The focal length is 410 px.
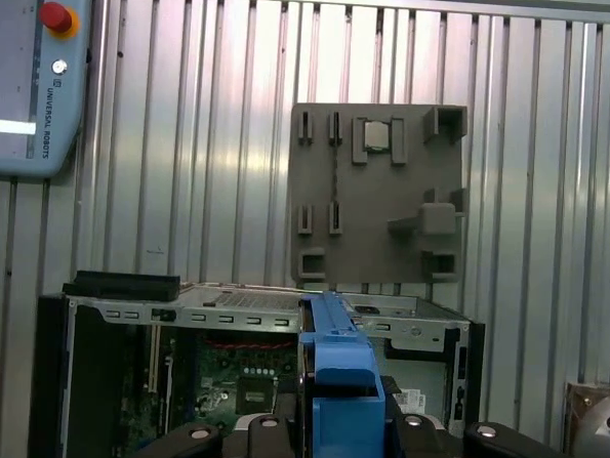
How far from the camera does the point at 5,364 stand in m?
0.492

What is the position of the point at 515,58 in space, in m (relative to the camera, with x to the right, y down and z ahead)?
(0.265, -0.214, 0.510)

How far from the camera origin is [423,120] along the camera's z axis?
0.495 meters

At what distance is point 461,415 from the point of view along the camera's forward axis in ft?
1.070

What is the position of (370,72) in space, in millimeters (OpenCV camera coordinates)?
(82, -195, 507)

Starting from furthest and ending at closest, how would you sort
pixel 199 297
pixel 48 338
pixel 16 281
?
pixel 16 281 > pixel 199 297 > pixel 48 338

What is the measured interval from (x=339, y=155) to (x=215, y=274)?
20.9 cm

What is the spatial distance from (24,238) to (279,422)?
51.5 cm

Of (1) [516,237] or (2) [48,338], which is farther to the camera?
(1) [516,237]

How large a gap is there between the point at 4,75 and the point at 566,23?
68.5cm

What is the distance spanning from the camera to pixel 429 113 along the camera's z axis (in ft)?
1.559

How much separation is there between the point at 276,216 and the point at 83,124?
10.46 inches

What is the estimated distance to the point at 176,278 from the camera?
0.363 metres

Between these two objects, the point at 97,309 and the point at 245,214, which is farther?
the point at 245,214

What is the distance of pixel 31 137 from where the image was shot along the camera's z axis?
0.468 meters

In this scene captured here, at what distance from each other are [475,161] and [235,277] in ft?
1.082

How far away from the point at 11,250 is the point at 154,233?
7.02 inches

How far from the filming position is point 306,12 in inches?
20.09

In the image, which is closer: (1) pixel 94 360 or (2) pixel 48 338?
(2) pixel 48 338

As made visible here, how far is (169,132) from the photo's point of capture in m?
0.503

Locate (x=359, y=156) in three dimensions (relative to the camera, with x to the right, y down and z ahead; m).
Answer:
(0.065, -0.086, 0.485)

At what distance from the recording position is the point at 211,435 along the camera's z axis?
103 mm

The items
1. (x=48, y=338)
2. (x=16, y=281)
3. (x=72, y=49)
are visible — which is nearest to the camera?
(x=48, y=338)
